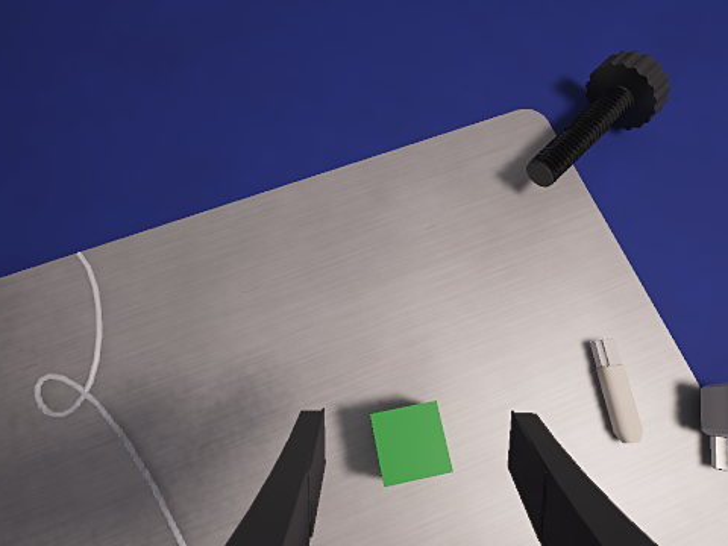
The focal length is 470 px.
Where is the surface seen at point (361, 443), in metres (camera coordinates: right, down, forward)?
(-0.001, 0.094, 0.260)

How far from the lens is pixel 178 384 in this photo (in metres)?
0.271

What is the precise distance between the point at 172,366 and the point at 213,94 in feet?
0.617

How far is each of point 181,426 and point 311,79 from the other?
243 mm

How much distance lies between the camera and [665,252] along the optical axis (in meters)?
0.292

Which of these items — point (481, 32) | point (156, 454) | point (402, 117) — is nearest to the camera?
point (156, 454)

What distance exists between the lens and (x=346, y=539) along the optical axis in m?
0.245

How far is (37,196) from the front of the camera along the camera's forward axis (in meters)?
0.309

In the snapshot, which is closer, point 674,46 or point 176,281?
point 176,281

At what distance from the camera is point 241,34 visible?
348 mm

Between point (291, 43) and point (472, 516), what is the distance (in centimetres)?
33.1

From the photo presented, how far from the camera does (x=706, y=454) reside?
256mm

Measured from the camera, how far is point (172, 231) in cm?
30.0

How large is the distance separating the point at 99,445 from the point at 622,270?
0.321 metres

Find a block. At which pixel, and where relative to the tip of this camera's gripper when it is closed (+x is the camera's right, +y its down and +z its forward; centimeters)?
(410, 443), offset (0.9, 4.0, 10.5)

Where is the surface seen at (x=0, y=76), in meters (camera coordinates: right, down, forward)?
(-0.258, -0.140, 0.338)

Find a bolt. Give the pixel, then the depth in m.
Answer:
[622,94], 0.289 m

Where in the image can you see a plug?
(616, 392)

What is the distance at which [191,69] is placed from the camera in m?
0.339

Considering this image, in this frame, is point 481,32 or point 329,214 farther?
point 481,32
